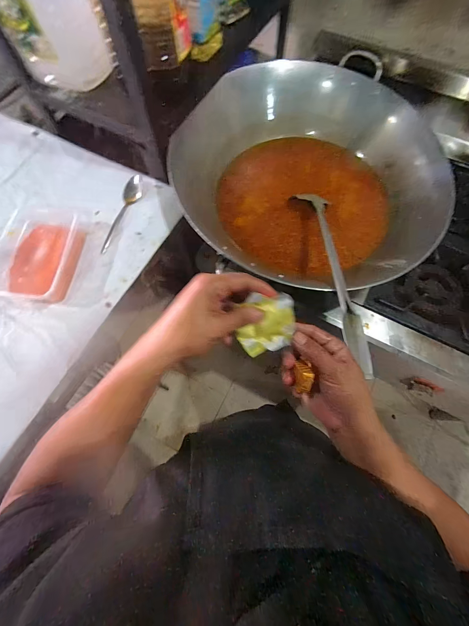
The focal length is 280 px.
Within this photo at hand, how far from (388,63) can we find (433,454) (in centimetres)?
156.9

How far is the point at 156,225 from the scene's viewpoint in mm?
550

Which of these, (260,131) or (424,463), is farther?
(424,463)

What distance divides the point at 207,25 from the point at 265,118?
0.188 meters

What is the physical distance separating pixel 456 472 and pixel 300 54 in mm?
1766

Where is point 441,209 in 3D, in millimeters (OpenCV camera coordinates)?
(447, -223, 595)

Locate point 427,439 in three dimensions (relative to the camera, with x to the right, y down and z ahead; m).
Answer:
(0.924, 0.606, 1.319)

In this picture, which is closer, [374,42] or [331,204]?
[331,204]

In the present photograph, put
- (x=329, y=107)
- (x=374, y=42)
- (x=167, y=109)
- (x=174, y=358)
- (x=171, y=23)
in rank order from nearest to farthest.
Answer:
(x=174, y=358) < (x=171, y=23) < (x=167, y=109) < (x=329, y=107) < (x=374, y=42)

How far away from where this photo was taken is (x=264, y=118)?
58.7 cm

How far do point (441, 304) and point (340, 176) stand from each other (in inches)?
15.21

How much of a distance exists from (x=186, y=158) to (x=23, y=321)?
455 millimetres

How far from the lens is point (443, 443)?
1294 millimetres

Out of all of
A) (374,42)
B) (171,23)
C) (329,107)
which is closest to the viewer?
(171,23)

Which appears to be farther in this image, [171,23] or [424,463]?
[424,463]

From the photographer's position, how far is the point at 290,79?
1.777ft

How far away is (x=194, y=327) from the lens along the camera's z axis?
0.258m

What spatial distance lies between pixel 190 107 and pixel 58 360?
54.3 centimetres

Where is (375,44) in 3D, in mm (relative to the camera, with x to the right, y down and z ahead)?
(377, -718, 738)

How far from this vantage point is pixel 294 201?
2.117 ft

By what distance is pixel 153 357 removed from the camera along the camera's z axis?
25.5cm

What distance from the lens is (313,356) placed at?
0.946ft

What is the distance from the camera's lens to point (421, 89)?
0.731 m
